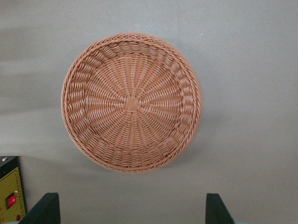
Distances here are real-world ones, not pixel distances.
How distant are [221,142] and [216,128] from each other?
3.5 centimetres

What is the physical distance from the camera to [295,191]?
0.596m

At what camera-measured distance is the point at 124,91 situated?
1.830 ft

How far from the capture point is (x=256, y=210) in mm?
608

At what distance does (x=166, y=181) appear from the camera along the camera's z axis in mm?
601

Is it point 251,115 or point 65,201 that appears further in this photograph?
point 65,201

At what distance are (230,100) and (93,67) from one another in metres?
0.314

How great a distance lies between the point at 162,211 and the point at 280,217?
11.68 inches

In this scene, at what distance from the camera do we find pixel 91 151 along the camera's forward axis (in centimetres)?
54.3

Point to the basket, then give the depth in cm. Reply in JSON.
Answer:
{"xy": [131, 102], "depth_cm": 56.2}

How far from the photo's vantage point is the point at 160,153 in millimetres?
551

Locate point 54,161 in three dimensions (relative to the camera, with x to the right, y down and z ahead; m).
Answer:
(-0.227, 0.119, 0.601)

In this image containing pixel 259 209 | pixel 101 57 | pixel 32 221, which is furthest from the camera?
pixel 259 209

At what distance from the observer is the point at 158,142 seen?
1.863ft

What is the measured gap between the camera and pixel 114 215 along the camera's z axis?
2.039 feet

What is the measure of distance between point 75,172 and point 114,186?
10.1 cm

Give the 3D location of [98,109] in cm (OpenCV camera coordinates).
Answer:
(-11.3, -0.6, 56.5)

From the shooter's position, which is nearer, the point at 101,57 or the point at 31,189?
the point at 101,57
